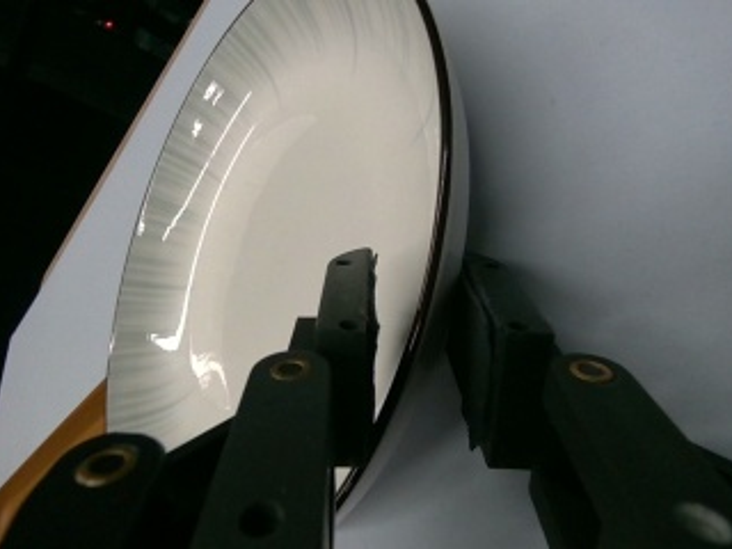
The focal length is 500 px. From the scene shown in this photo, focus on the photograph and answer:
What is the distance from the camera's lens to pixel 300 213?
0.546 ft

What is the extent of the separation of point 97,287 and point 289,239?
0.928ft

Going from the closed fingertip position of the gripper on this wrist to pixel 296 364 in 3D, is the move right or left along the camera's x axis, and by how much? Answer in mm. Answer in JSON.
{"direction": "left", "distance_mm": 20}

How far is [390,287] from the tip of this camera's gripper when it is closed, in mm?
6

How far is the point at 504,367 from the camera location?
0.069 m

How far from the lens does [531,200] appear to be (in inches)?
4.38

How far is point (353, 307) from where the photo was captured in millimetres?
80

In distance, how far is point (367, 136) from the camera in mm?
134

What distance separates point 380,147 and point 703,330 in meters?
0.080

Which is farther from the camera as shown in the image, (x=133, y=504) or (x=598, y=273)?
(x=598, y=273)

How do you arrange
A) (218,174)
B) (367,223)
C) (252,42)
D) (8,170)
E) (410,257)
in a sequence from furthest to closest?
1. (8,170)
2. (218,174)
3. (252,42)
4. (367,223)
5. (410,257)

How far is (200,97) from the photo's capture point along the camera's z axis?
0.633 ft

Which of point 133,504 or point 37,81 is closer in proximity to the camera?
point 133,504

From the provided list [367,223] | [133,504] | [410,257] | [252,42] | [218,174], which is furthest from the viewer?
[218,174]

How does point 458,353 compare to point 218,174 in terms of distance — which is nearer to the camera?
point 458,353

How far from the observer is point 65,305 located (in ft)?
1.494

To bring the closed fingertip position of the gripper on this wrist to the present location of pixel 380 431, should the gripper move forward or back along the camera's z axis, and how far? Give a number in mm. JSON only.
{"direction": "back", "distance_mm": 37}

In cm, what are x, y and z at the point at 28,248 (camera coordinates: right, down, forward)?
(-82.9, -6.5, 122.0)

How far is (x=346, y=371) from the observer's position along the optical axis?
7.4cm

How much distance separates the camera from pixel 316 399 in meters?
0.063

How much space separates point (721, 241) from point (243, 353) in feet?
0.471

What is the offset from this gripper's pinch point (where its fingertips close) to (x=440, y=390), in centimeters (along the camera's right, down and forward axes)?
(0.6, 1.7, -1.1)

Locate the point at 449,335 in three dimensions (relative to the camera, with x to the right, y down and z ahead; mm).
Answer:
(15, 11, 91)

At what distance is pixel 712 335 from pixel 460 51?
100 mm

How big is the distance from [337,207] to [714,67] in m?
0.093

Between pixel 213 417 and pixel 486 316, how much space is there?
0.422 feet

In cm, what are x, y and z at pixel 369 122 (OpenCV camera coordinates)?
(0.1, -4.1, 13.4)
